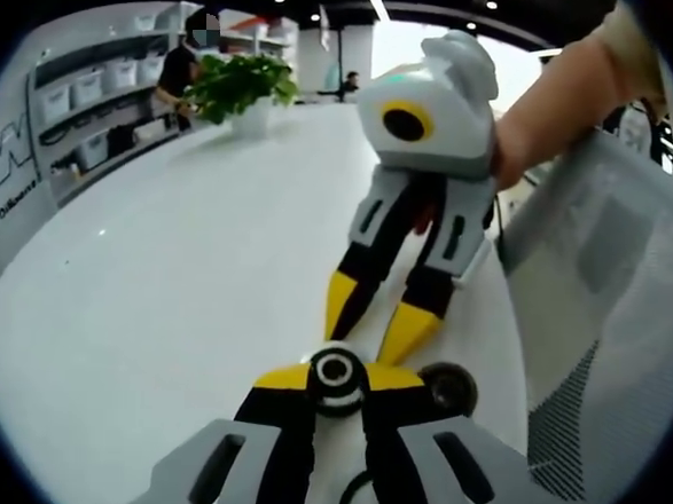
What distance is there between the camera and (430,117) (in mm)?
98

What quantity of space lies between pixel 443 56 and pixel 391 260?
134 millimetres

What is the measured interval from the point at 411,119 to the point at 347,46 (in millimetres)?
5507

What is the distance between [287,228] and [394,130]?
17.6 centimetres

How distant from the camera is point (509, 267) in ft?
0.751

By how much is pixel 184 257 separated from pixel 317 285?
0.500 feet

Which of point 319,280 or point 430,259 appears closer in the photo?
point 430,259

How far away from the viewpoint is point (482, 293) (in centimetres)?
18.5

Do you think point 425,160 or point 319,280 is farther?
point 319,280

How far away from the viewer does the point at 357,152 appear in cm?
48.6

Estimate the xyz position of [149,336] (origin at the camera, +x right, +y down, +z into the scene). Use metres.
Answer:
(-0.153, 0.069, 0.148)

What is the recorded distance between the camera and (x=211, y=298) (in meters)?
0.184

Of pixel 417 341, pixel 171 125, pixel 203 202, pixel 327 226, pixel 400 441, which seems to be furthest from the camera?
pixel 171 125

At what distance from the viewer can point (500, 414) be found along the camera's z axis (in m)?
0.103

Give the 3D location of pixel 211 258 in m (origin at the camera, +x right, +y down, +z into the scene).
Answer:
(-0.126, 0.006, 0.224)

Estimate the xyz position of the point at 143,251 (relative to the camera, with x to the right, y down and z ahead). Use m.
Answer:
(-0.239, 0.000, 0.234)

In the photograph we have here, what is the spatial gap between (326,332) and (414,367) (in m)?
0.062

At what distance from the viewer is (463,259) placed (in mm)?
114

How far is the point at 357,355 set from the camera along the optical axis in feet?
0.420

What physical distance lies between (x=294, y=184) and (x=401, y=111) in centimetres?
27.1

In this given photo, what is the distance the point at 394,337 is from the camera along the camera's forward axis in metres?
0.121

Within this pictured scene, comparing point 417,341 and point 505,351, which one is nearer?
point 417,341

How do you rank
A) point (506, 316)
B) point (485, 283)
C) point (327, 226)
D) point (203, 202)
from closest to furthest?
1. point (506, 316)
2. point (485, 283)
3. point (327, 226)
4. point (203, 202)
